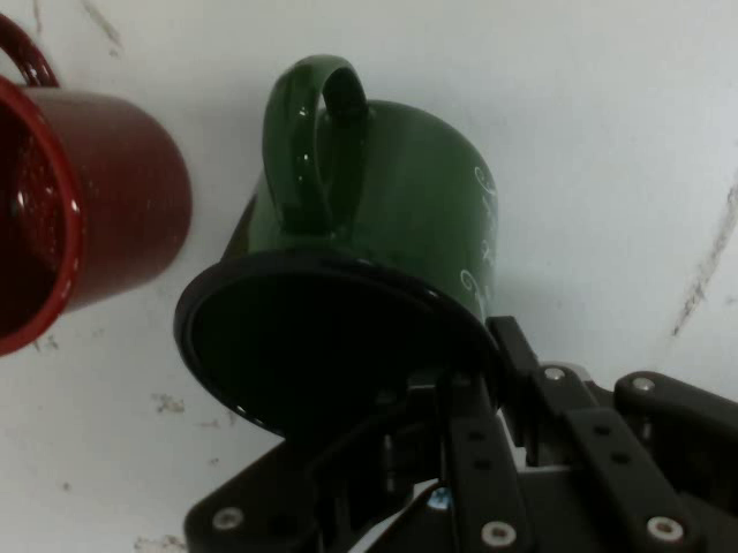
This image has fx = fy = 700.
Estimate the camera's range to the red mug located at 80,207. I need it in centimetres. About 21.1 cm
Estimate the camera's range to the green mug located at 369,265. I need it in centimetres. About 14.8 cm
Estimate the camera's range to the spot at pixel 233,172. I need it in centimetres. About 28.6 cm
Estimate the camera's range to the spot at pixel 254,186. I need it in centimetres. About 28.6 cm
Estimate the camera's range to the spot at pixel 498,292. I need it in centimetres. About 27.7 cm
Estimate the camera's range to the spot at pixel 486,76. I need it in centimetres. About 26.2 cm
